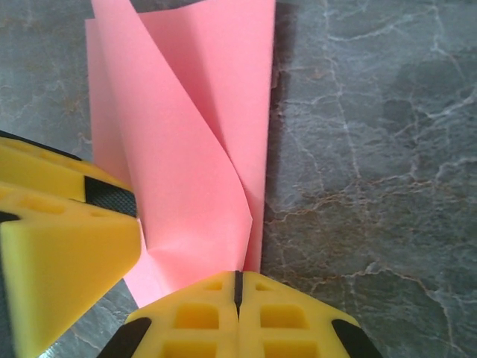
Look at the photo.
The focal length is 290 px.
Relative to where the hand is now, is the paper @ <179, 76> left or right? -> Left.
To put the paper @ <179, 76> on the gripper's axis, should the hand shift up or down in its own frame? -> Up.
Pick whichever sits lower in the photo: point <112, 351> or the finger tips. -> Point <112, 351>.
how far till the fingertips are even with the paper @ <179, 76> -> 0.028 m.
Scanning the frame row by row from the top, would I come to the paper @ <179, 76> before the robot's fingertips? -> Yes.
